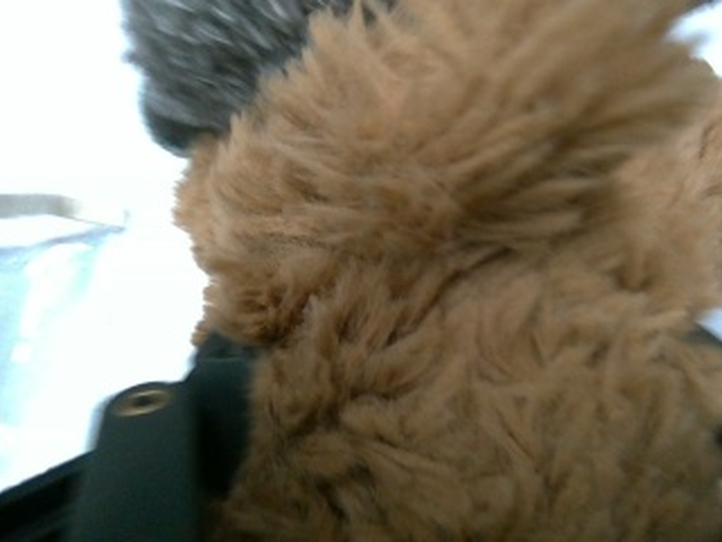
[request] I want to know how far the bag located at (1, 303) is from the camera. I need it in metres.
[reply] ~0.268 m
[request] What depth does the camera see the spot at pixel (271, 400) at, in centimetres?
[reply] ~7.5 cm
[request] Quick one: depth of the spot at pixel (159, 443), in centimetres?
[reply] ~6.3 cm
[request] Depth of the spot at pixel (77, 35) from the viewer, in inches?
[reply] ~11.8 in
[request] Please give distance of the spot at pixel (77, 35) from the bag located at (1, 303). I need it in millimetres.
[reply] ~160 mm
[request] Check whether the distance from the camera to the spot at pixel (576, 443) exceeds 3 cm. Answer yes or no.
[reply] yes
